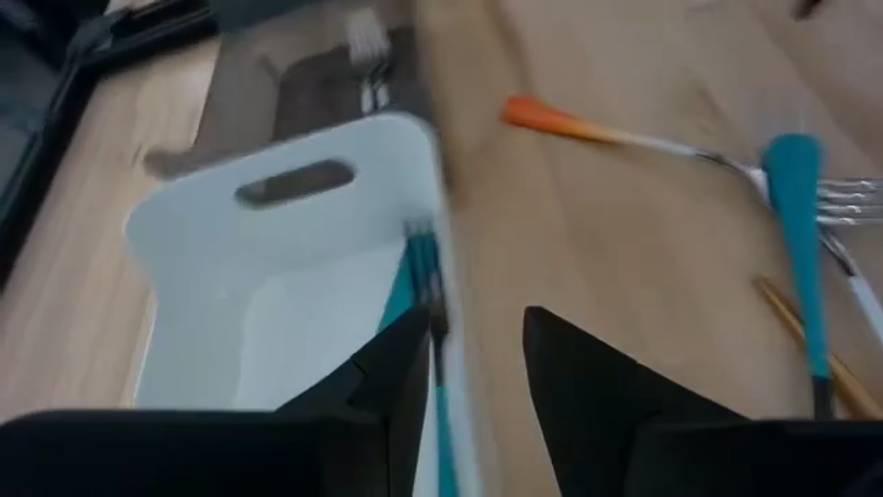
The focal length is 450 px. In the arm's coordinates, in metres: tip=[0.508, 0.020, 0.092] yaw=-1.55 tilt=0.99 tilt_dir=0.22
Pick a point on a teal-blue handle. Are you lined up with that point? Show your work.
Teal-blue handle: at (792, 153)
Spot straight below the gripper: (533, 421)
Offset right in the picture ≈ 0.130 m
Offset up in the picture ≈ 0.105 m
Picture right, in the arm's axes = (cos(yaw), sin(yaw)) = (cos(-1.55), sin(-1.55)) = (0.021, -1.000)
Picture up, in the arm's axes = (-sin(yaw), cos(yaw)) = (1.000, 0.021)
Move = offset right · picture right + offset up · picture up = 0.130 · (0.021, -1.000) + 0.105 · (1.000, 0.021) = (0.108, -0.128) m
New position = tip + move = (0.508, 0.020) + (0.108, -0.128) = (0.616, -0.108) m
Length of the move = √(0.108² + (-0.128)²) = 0.167 m
Lined up (within 0.02 m)? 0.167 ≥ 0.02, so no
